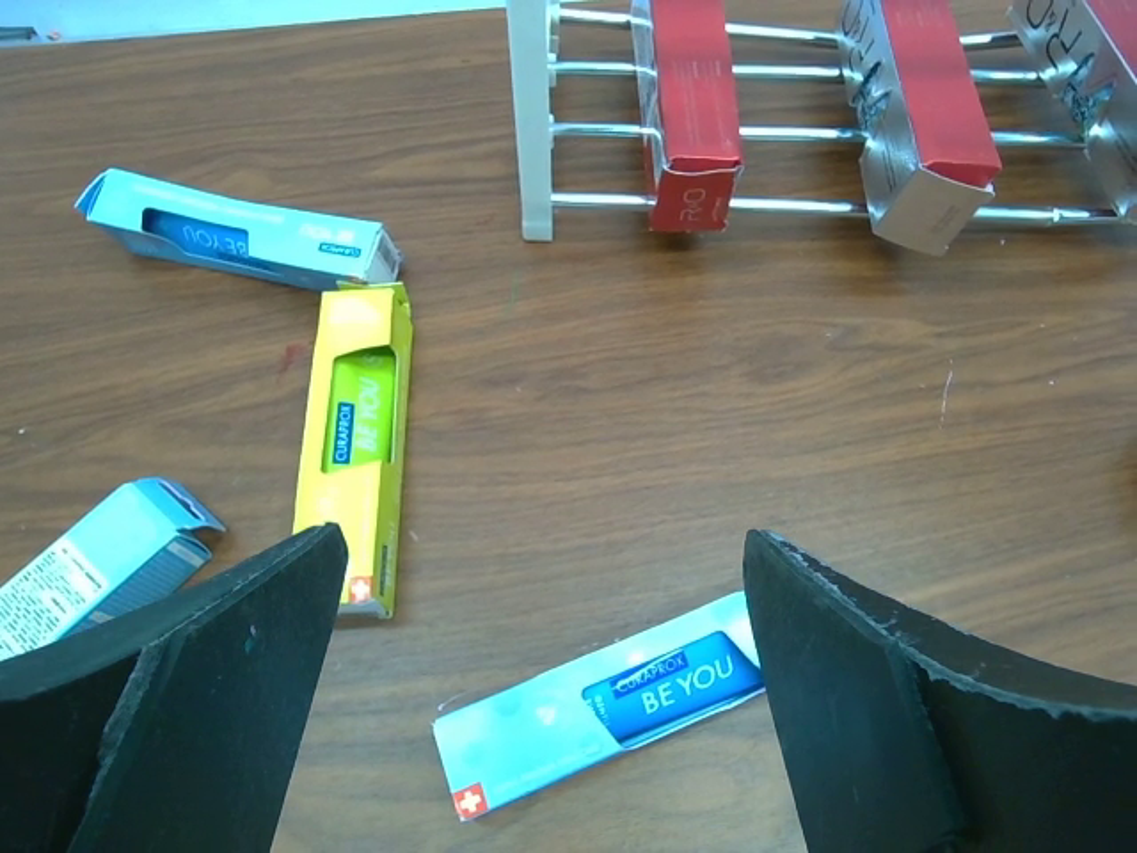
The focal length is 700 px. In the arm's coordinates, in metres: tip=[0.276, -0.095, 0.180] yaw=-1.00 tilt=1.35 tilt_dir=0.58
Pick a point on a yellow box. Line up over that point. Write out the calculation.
Yellow box: pixel (349, 484)
Where the gripper would land: (558, 667)
Gap right in the picture ~ -0.092 m
Gap up in the picture ~ 0.076 m
Picture right, in the arm's axes = (cos(yaw), sin(yaw)) = (cos(-1.00), sin(-1.00)) = (0.540, -0.841)
Picture up, in the arm's axes = (-sin(yaw), cos(yaw)) = (0.841, 0.540)
Move = gap right * picture right + gap up * picture up = -0.092 * (0.540, -0.841) + 0.076 * (0.841, 0.540) = (0.014, 0.118) m
Goal = tip + move = (0.276, -0.095) + (0.014, 0.118) = (0.290, 0.023) m
Length of the move = sqrt(0.014**2 + 0.118**2) = 0.119 m
Already lined up (within 0.02 m)? 0.119 >= 0.02, so no
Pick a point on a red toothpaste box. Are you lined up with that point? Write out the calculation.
Red toothpaste box: pixel (684, 70)
Where the gripper would land: (558, 667)
Gap right in the picture ~ 0.064 m
Gap up in the picture ~ 0.290 m
Picture right, in the arm's axes = (cos(yaw), sin(yaw)) = (cos(-1.00), sin(-1.00)) = (0.540, -0.841)
Picture up, in the arm's axes = (-sin(yaw), cos(yaw)) = (0.841, 0.540)
Move = gap right * picture right + gap up * picture up = 0.064 * (0.540, -0.841) + 0.290 * (0.841, 0.540) = (0.278, 0.103) m
Goal = tip + move = (0.276, -0.095) + (0.278, 0.103) = (0.554, 0.008) m
Length of the move = sqrt(0.278**2 + 0.103**2) = 0.296 m
Lined up (within 0.02 m)? 0.296 >= 0.02, so no
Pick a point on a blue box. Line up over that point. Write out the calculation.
Blue box: pixel (629, 693)
Where the gripper would land: (558, 667)
Gap right in the picture ~ 0.027 m
Gap up in the picture ~ -0.009 m
Picture right, in the arm's axes = (cos(yaw), sin(yaw)) = (cos(-1.00), sin(-1.00)) = (0.540, -0.841)
Picture up, in the arm's axes = (-sin(yaw), cos(yaw)) = (0.841, 0.540)
Move = gap right * picture right + gap up * picture up = 0.027 * (0.540, -0.841) + (-0.009) * (0.841, 0.540) = (0.007, -0.028) m
Goal = tip + move = (0.276, -0.095) + (0.007, -0.028) = (0.283, -0.123) m
Length of the move = sqrt(0.007**2 + (-0.028)**2) = 0.029 m
Already lined up (within 0.02 m)? 0.029 >= 0.02, so no
